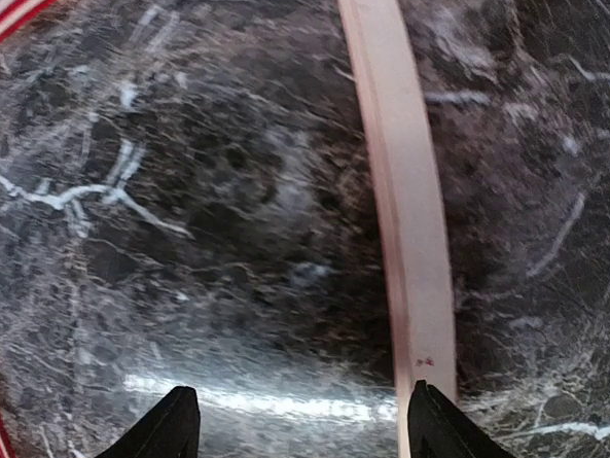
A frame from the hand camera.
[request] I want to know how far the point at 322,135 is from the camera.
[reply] 13.0 cm
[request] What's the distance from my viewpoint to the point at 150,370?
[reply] 14.6 cm
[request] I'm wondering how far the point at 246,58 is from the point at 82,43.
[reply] 11.0 cm
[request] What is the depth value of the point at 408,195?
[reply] 12.4 cm
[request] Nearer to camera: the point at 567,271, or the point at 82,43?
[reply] the point at 567,271
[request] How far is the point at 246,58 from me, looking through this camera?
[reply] 13.5 cm
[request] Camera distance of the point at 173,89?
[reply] 14.2 cm
